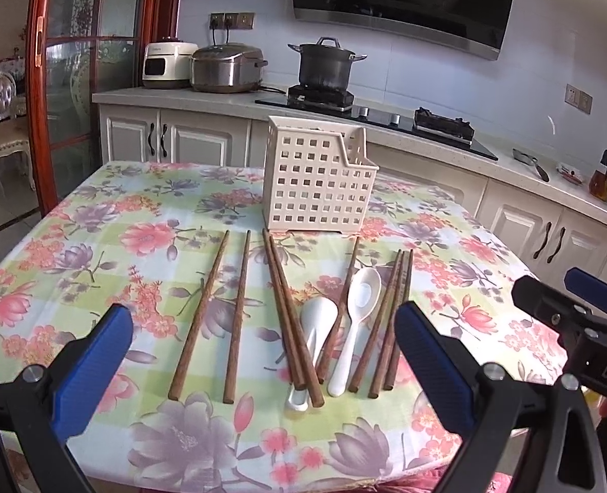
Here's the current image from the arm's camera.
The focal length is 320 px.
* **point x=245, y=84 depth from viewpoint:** 117.9 centimeters
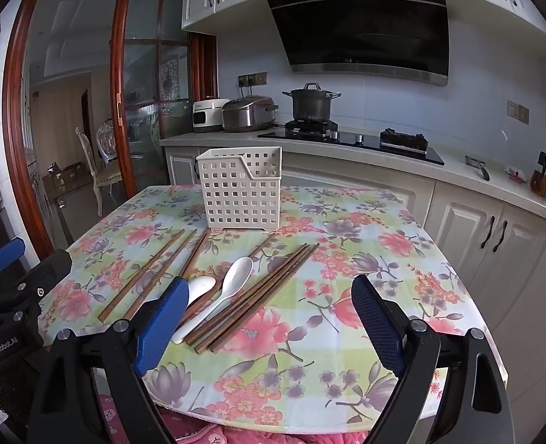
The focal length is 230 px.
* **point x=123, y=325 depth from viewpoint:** 6.5 centimeters
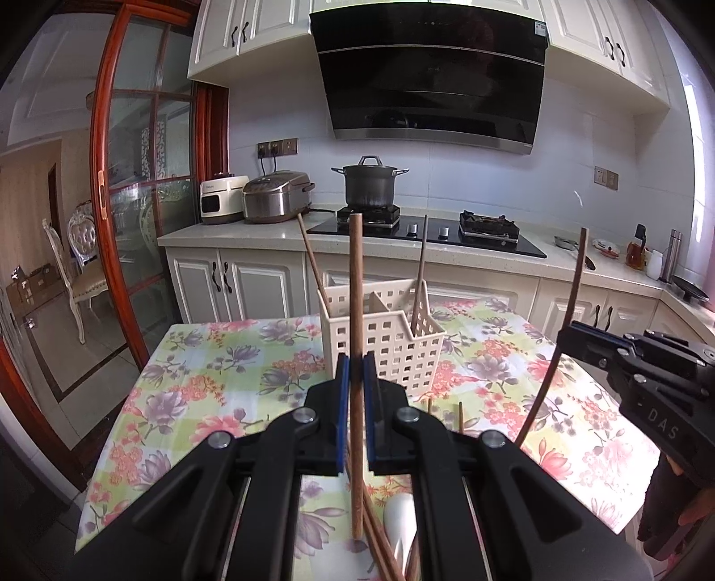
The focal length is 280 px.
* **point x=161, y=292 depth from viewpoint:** 127.5 centimeters
